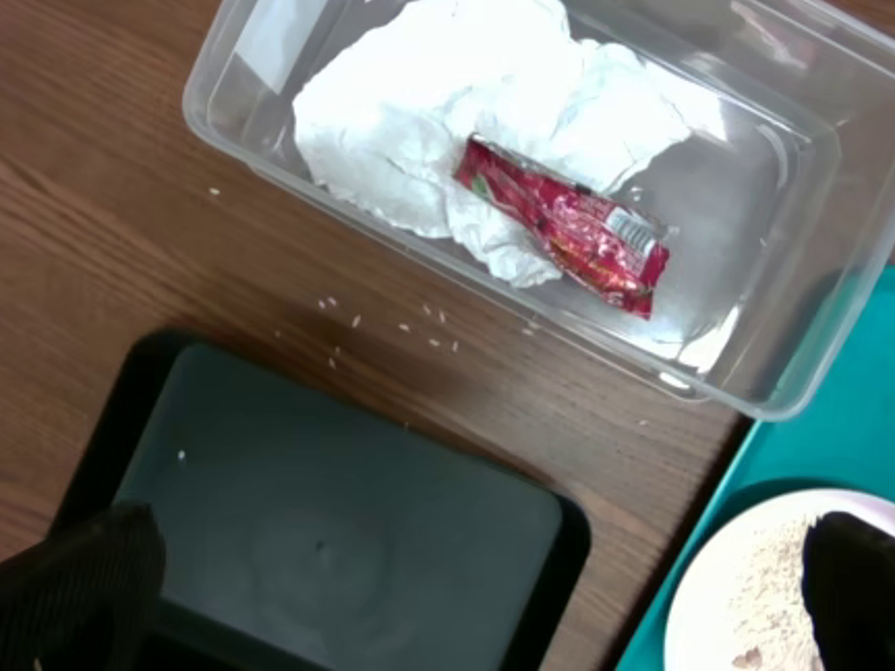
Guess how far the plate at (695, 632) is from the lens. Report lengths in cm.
roughly 39.1 centimeters
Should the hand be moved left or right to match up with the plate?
right
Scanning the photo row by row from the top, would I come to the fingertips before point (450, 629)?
yes
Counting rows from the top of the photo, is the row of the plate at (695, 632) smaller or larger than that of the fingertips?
larger
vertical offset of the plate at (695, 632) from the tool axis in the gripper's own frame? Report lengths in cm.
27.4 centimeters down
